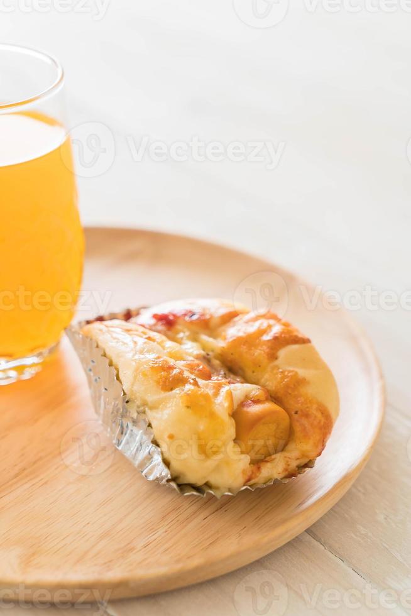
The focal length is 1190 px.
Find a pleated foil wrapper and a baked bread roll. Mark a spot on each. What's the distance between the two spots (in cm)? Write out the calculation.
Pleated foil wrapper: pixel (128, 416), depth ≈ 38.7 cm
Baked bread roll: pixel (224, 390), depth ≈ 38.1 cm
Difference in the image plane ≈ 3.2 cm
Depth difference = 38.7 - 38.1 = 0.6 cm
Straight-line distance = √(difference in the image plane² + depth difference²) = √(3.2² + 0.6²) = 3.3 cm
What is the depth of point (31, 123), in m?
0.43
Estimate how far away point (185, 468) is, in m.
0.37
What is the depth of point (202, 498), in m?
0.39
